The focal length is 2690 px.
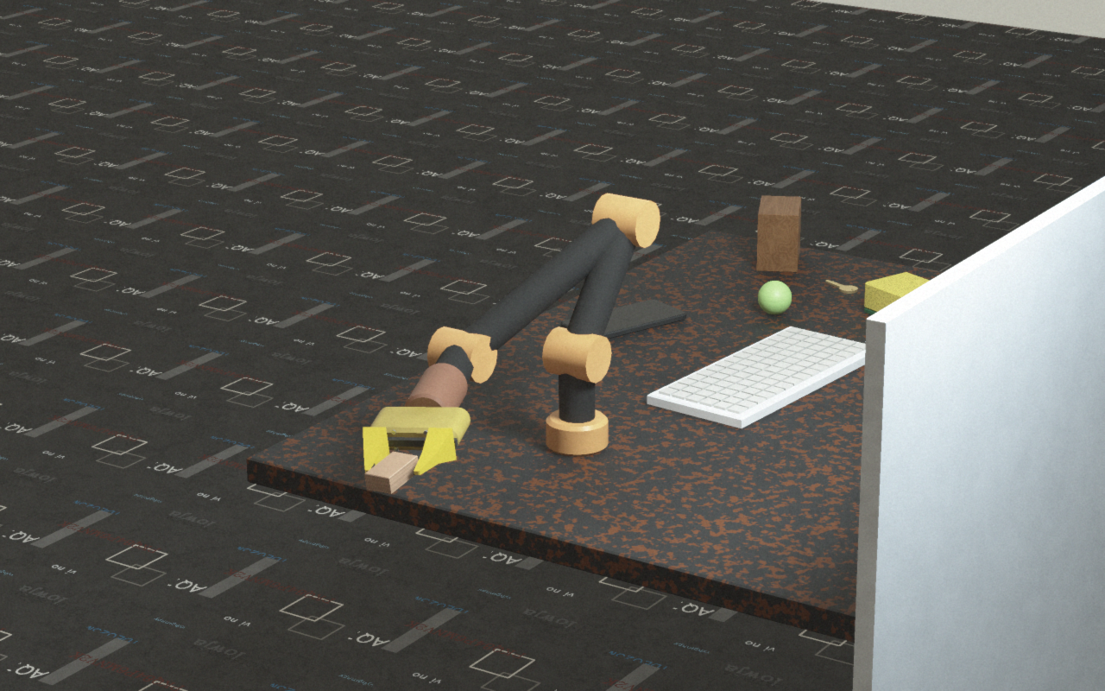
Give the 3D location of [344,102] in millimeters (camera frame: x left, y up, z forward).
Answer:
(550, 644, 7116)

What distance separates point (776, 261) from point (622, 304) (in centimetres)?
24.6

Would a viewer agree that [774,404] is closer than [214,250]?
Yes

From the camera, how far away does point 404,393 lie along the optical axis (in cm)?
312.2

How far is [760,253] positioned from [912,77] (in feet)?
12.873

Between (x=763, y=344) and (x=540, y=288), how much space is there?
1.373 ft

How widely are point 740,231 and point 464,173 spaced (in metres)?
0.794

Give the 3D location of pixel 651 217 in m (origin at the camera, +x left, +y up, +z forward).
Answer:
(-0.109, 0.141, 2.952)

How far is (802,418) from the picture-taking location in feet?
9.975

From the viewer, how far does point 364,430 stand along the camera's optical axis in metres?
2.723

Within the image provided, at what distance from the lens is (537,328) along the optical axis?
131.38 inches

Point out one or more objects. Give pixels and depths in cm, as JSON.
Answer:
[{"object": "key", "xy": [843, 288], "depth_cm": 347.3}, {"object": "phone", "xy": [639, 318], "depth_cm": 334.8}]

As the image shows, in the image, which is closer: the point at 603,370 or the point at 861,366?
the point at 603,370

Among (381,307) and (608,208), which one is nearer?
(608,208)

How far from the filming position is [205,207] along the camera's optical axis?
6194 mm

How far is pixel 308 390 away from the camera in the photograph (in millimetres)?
5049

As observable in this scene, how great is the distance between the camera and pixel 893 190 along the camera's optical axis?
6.308 m

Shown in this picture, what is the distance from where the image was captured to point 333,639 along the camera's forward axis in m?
4.037
